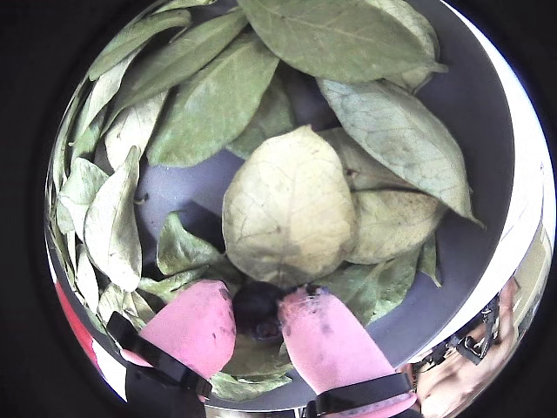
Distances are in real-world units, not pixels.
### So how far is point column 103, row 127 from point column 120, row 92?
Roughly 1.4 cm

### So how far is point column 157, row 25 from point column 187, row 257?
Roughly 8.0 cm

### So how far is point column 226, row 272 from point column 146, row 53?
Roughly 8.1 cm

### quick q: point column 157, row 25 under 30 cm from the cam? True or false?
True

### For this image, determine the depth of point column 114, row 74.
Roughly 10.4 cm

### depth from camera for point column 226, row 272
Roughly 11.0 cm

